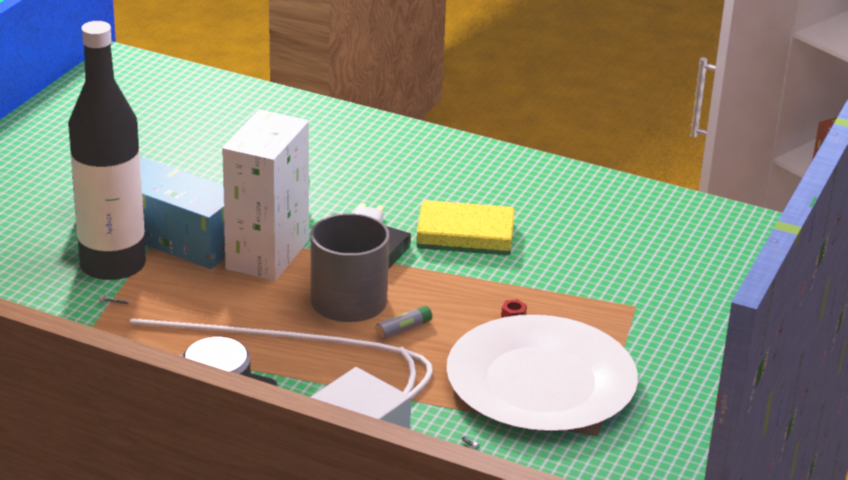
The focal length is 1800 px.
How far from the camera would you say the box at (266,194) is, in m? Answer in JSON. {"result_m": 2.01}
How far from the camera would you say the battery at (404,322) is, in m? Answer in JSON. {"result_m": 1.98}
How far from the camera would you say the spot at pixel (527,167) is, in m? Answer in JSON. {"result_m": 2.31}
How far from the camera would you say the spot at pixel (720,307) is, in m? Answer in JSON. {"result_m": 2.05}
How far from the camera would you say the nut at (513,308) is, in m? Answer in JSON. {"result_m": 2.03}
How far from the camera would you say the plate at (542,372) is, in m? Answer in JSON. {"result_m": 1.93}
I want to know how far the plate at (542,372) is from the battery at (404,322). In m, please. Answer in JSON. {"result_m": 0.17}
